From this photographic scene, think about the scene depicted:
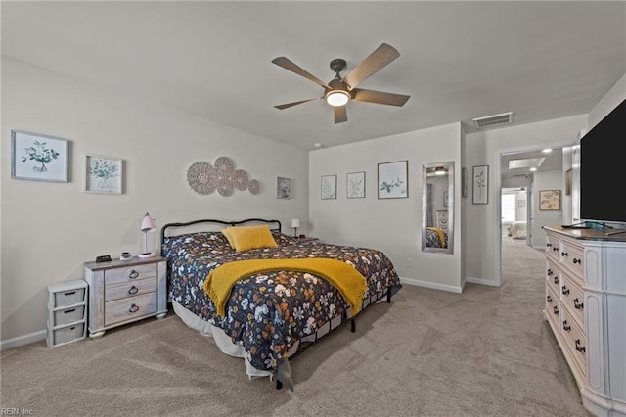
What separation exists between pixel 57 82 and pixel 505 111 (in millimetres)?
5210

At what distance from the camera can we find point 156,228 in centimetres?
340

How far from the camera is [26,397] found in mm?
1757

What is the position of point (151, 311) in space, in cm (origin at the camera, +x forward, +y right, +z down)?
(294, -181, 115)

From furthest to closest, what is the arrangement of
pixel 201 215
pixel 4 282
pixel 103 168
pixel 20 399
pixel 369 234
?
pixel 369 234 > pixel 201 215 > pixel 103 168 > pixel 4 282 > pixel 20 399

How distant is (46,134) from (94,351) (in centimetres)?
214

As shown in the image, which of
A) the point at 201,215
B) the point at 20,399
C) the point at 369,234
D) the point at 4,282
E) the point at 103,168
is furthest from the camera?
the point at 369,234

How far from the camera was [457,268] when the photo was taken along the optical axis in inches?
159

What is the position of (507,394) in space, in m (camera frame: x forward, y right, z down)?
(1.80, 1.32, 1.27)

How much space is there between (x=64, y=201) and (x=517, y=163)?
9.55 meters

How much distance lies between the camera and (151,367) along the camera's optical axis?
2.10 meters

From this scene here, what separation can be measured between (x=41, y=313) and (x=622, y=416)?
4560 millimetres

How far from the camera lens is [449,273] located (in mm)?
4109

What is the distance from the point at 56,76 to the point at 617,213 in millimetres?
5115

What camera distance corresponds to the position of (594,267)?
1.64 m

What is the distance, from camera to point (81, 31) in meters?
2.03

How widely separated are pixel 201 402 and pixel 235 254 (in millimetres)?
1627

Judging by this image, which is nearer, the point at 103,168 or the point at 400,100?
the point at 400,100

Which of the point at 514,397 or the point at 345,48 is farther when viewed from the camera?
the point at 345,48

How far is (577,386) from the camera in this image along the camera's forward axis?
6.08 ft

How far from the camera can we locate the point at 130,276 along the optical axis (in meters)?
2.80

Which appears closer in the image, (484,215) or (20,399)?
(20,399)

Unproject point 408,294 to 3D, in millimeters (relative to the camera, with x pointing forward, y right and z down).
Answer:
(3936, 1425, 1279)
